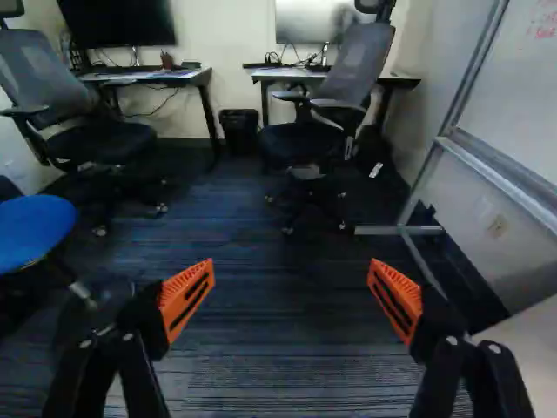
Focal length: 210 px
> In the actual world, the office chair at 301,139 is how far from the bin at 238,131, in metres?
In the real scene, the office chair at 301,139 and the bin at 238,131 are separated by 1.105 m, point to point.
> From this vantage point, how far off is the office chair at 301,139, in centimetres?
The camera is separated from the office chair at 301,139 by 115.0 cm.
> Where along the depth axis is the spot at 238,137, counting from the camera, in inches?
Along the camera's viewing axis, the spot at 238,137 is 81.0 in out.
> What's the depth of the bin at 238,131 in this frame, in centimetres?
In this image, the depth of the bin at 238,131 is roughly 201.3 cm.
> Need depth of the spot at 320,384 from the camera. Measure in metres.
Looking through the camera, the spot at 320,384 is about 0.773 m away.
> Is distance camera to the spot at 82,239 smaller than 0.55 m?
no
